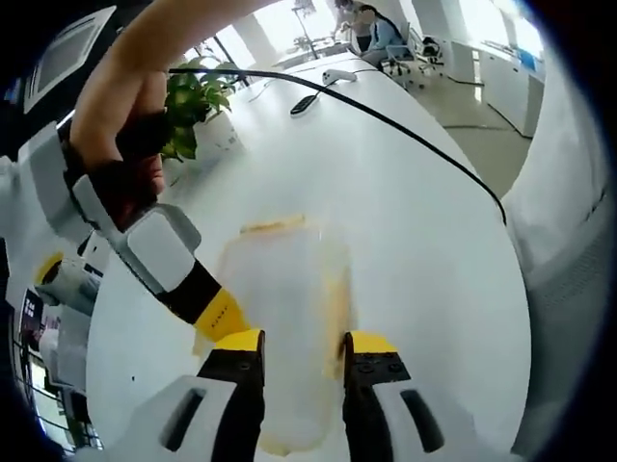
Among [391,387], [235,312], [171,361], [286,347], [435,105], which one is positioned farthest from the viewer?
[435,105]

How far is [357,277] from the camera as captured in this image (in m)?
0.195

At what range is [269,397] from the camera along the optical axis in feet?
0.511

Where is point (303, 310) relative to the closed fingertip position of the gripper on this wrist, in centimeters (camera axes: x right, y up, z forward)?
(0.0, -2.3, 7.3)

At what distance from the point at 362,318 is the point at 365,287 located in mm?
30

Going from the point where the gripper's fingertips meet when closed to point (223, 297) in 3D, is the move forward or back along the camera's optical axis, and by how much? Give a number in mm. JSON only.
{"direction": "back", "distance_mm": 26}

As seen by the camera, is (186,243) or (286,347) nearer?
(186,243)

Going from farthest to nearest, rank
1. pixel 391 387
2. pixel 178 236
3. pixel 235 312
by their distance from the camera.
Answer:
pixel 235 312 → pixel 178 236 → pixel 391 387

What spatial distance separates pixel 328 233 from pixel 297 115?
40.6 centimetres

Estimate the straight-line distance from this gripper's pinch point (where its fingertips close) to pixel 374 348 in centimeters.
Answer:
5.4

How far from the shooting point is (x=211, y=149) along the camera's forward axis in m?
0.461

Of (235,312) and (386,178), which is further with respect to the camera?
(386,178)

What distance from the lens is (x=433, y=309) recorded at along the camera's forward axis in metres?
0.149

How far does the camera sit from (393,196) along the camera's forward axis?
0.229m

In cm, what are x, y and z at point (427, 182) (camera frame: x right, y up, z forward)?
(15.5, 7.1, 22.0)

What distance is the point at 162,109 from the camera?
8.2 centimetres

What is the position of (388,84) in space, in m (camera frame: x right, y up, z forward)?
(0.240, 0.446, 0.428)

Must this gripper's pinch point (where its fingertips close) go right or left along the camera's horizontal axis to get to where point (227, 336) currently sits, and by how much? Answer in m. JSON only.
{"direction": "left", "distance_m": 0.041}

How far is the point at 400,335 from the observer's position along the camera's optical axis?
0.492 feet

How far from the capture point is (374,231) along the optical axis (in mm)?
215

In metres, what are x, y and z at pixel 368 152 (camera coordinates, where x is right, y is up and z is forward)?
(0.098, 0.133, 0.288)

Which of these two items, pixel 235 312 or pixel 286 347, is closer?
pixel 235 312

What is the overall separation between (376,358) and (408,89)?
3.106m

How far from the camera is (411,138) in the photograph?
0.273m

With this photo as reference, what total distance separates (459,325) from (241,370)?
0.176 meters

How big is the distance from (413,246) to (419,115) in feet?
0.962

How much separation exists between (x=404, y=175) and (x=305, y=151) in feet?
0.622
